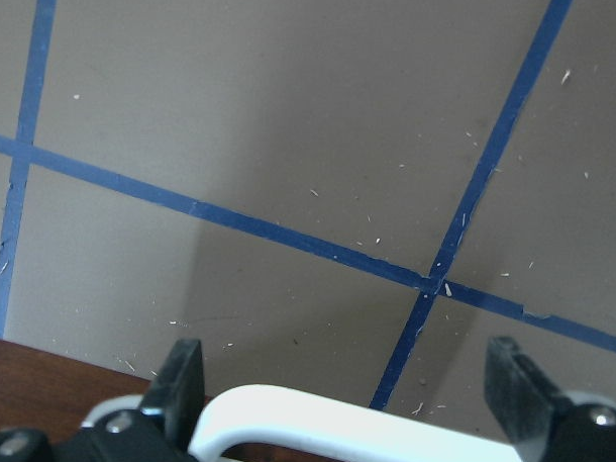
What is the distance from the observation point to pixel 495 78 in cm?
23.6

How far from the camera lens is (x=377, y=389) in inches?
11.43

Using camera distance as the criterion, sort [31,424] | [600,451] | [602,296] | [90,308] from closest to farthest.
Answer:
[600,451], [31,424], [602,296], [90,308]

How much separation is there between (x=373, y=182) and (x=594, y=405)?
6.67 inches

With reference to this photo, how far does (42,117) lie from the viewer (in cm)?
25.4

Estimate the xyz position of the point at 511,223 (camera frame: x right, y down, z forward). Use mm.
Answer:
(111, -4, 256)

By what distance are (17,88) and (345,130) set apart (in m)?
0.18

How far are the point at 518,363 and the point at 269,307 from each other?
17.5 centimetres

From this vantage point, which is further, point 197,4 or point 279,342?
point 279,342

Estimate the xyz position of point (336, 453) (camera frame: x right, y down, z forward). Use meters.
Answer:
(0.010, 0.078, 0.165)

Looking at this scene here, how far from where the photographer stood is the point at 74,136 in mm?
256

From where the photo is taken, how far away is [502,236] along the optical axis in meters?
0.26

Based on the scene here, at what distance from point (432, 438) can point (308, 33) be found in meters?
0.19

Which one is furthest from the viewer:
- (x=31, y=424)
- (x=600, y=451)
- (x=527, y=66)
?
(x=527, y=66)

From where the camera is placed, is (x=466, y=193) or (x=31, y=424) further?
(x=466, y=193)

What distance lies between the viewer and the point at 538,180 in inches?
9.80

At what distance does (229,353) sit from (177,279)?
5.6 cm

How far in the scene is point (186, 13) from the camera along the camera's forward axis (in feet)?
0.77

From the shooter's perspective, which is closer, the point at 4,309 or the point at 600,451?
the point at 600,451

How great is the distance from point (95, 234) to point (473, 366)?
235mm

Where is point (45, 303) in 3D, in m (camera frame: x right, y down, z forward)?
(-0.159, 0.044, 0.286)

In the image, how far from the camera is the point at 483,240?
0.853 feet

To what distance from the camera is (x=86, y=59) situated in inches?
9.61
